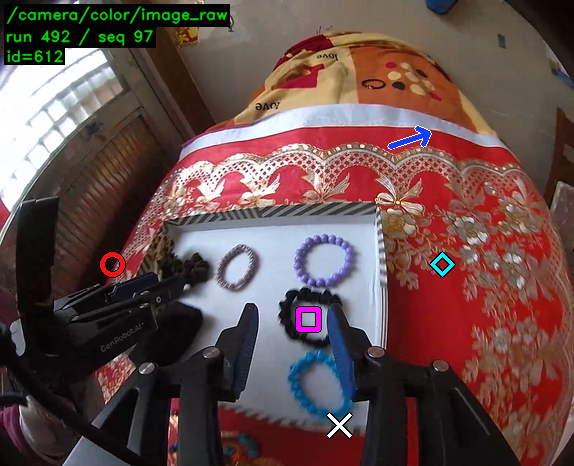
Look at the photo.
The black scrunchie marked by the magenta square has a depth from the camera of 21 centimetres.
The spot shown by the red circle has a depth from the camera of 47 centimetres.
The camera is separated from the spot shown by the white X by 15 centimetres.
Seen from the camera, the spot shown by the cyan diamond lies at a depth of 20 centimetres.
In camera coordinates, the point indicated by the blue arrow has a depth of 26 centimetres.
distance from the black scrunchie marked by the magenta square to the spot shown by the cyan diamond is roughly 16 centimetres
